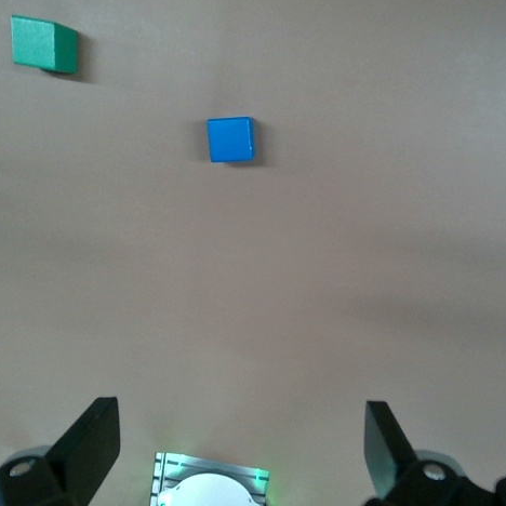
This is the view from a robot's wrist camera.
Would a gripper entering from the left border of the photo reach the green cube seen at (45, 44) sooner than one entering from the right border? yes
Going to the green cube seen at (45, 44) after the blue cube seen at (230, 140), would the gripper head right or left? left
